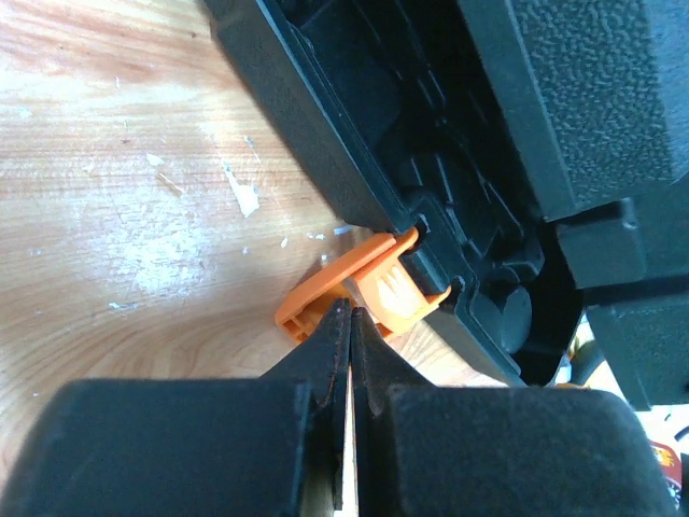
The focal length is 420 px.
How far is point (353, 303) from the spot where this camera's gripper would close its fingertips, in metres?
0.008

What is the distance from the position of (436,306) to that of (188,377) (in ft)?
0.275

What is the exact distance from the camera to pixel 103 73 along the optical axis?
0.103m

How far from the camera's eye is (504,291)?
0.180 m

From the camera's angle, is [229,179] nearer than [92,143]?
No

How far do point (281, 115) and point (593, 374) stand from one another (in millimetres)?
325

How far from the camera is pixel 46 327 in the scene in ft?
0.326

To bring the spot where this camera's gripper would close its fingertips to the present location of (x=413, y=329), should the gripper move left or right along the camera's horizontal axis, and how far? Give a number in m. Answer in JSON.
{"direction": "right", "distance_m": 0.029}

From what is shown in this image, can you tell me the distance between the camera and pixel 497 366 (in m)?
0.181

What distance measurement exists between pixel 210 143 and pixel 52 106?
0.039 meters

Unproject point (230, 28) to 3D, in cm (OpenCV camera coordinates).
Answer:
(-3.2, -6.2, 11.0)

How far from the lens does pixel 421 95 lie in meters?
0.132

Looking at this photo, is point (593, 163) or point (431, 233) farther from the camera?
point (431, 233)

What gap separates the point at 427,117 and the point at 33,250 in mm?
115

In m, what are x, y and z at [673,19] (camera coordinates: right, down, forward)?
(0.061, -0.046, 0.078)

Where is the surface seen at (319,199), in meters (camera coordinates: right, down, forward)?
(-0.011, -0.022, 0.150)

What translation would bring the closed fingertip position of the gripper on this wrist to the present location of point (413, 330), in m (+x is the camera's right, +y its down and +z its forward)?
(0.029, 0.012, 0.042)

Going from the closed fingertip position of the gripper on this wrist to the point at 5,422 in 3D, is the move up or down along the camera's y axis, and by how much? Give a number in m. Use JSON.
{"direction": "down", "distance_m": 0.018}

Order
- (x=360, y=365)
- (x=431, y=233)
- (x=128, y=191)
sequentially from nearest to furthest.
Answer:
(x=360, y=365) < (x=128, y=191) < (x=431, y=233)

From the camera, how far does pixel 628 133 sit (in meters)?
0.090

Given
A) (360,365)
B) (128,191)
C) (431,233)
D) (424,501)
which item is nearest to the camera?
(424,501)

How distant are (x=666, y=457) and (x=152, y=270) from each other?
1.548 ft

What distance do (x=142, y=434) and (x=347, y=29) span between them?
0.115m

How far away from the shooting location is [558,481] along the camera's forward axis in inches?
1.15

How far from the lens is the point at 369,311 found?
141mm

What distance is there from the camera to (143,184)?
11.2cm
